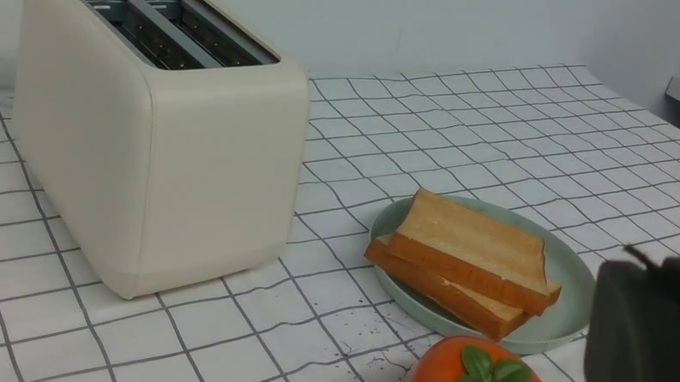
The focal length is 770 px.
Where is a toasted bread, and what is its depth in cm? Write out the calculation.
Pixel: (494, 318)
Endpoints: (367, 248), (515, 328)
Size in pixels = √((515 - 367)² + (328 - 248)²) = 168 px
Real size ≈ 12.0 cm
Depth = focal length × real size / size in pixels = 770 × 12.0 / 168 = 55.0 cm
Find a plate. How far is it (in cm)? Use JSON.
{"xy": [547, 331], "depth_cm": 58.8}
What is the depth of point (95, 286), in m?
0.522
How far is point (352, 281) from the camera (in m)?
0.593
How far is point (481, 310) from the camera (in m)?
0.542
